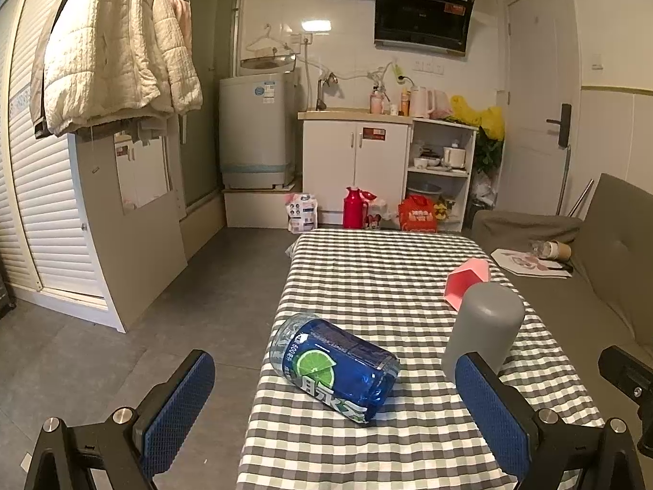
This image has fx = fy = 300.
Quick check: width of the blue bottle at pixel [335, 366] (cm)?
6.7 cm, roughly.
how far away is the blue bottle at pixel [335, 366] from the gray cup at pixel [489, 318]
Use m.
The distance is about 0.146 m.
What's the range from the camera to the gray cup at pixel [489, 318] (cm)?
The camera is 24.2 cm from the gray cup at pixel [489, 318].
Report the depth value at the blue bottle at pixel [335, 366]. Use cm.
I'd estimate 23.7 cm.
